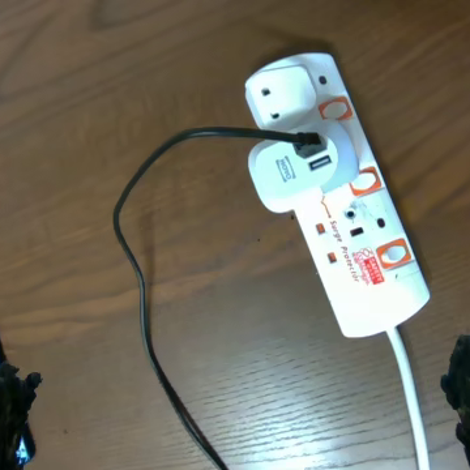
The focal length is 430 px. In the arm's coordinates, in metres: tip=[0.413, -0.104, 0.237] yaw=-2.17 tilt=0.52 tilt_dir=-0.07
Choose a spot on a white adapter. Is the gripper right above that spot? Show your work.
White adapter: at (325, 184)
Where the gripper would land: (309, 283)
Gap right in the image ≈ 0.014 m
Gap up in the image ≈ 0.069 m
Image right, in the arm's axes = (cos(yaw), sin(yaw)) = (cos(-2.17), sin(-2.17)) = (-0.564, -0.826)
Image up, in the arm's axes = (-sin(yaw), cos(yaw)) = (0.826, -0.564)
Move = gap right * image right + gap up * image up = 0.014 * (-0.564, -0.826) + 0.069 * (0.826, -0.564) = (0.049, -0.050) m
Goal = tip + move = (0.413, -0.104) + (0.049, -0.050) = (0.462, -0.154) m
Length of the move = sqrt(0.049^2 + (-0.050)^2) = 0.070 m
Lined up (within 0.02 m)? 0.070 >= 0.02, so no
